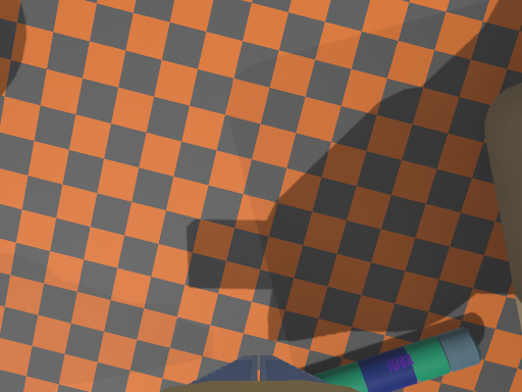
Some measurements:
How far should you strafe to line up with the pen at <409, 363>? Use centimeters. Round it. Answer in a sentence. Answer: Laterally, the pen at <409, 363> lies away from the gripper tips by 4 cm to the right.
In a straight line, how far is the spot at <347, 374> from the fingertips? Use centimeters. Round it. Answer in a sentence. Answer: Distance from the claw tips to the spot at <347, 374> is estimated at 3 cm.
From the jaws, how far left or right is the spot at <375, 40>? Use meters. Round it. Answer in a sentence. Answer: To be in line with the spot at <375, 40>, the fingertips should slide 0.03 m to the right.
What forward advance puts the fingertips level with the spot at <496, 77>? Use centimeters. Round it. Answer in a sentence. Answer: The remaining forward travel before the fingers are even with the spot at <496, 77> is 1 cm.
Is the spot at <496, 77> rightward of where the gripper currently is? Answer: Yes.
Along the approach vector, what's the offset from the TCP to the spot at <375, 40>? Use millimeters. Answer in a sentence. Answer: Depth-wise, along the approach, the spot at <375, 40> lies in front of the fingers by 10 mm.
